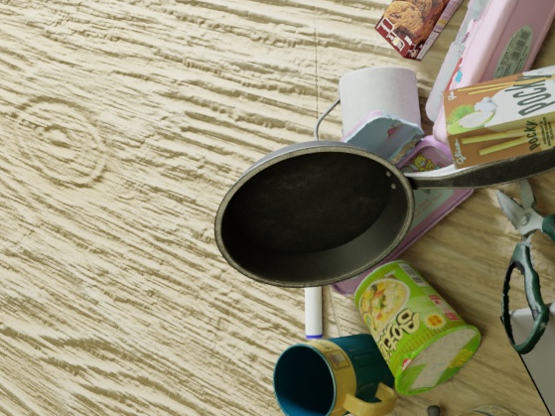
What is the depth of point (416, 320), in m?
0.859
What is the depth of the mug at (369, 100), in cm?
93.3
